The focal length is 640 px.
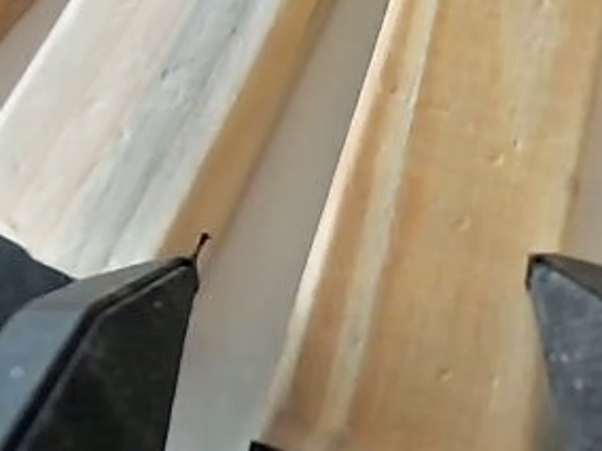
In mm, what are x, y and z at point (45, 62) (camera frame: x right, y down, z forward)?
(-41, -26, 111)

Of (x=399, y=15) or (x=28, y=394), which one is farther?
(x=399, y=15)

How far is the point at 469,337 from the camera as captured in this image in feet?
0.298

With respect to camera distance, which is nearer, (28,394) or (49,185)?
(28,394)

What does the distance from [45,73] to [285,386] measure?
64 millimetres

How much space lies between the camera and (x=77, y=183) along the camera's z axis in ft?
0.343

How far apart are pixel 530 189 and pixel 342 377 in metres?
0.040

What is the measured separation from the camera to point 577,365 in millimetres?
77

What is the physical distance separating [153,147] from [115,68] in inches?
0.61

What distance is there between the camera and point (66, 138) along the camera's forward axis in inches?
4.21

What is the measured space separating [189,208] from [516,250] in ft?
0.168

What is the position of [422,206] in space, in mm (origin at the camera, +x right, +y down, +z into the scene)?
(19, -3, 97)

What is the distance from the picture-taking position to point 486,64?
0.102 m

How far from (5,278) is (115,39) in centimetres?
4.2

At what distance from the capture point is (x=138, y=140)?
10.6 centimetres

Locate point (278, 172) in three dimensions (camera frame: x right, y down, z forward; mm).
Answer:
(-4, -10, 122)

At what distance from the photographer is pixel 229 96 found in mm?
106

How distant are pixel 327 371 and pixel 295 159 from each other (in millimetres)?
46

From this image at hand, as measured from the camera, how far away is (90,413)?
7.0 centimetres

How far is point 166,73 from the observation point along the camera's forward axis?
10.9 cm
